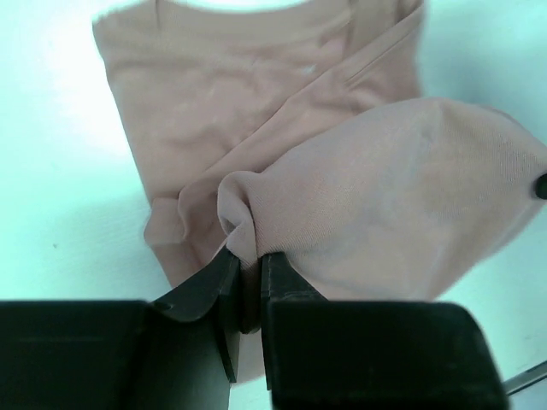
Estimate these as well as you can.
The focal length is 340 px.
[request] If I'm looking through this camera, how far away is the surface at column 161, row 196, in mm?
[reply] The distance between the lens and the surface at column 161, row 196 is 233 millimetres.
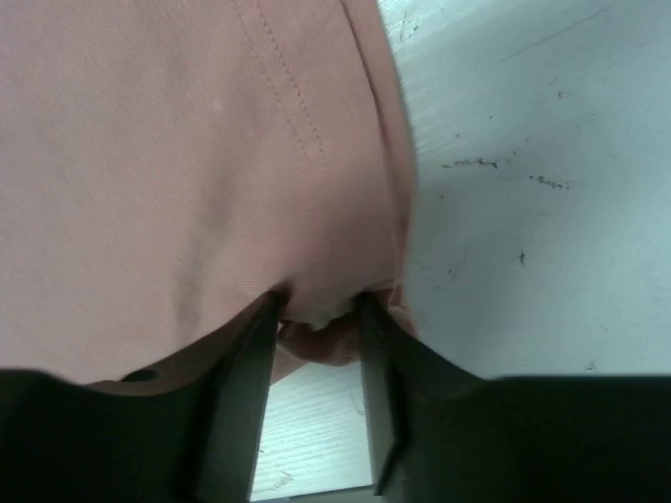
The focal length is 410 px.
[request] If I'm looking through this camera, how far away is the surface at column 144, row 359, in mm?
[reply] The distance between the lens and the surface at column 144, row 359 is 184 millimetres.
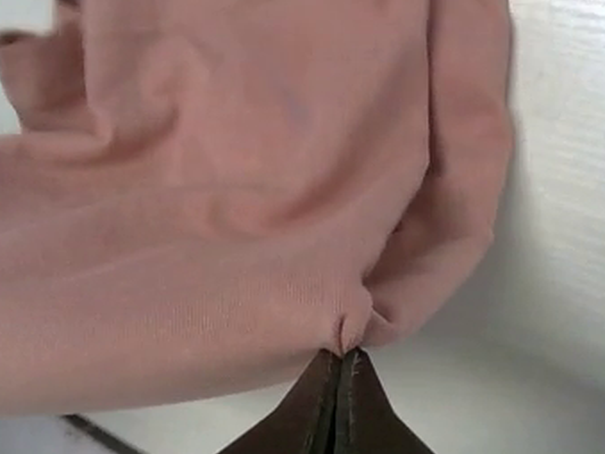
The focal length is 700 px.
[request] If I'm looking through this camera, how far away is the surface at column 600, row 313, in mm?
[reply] The distance between the lens and the surface at column 600, row 313 is 239 millimetres.
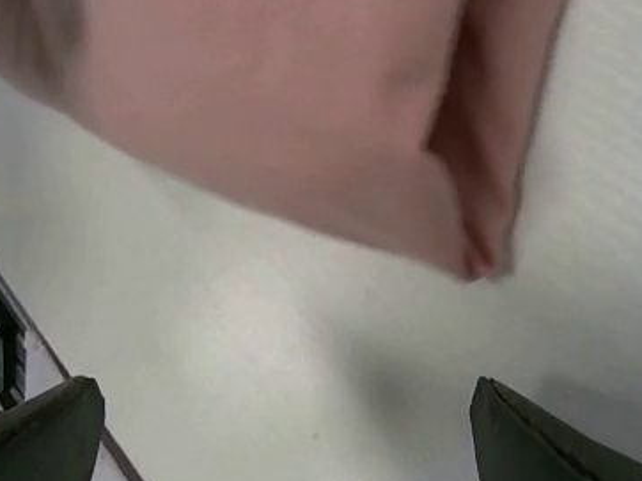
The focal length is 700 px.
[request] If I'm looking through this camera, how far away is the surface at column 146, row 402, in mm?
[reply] The distance between the lens and the surface at column 146, row 402 is 315 millimetres.
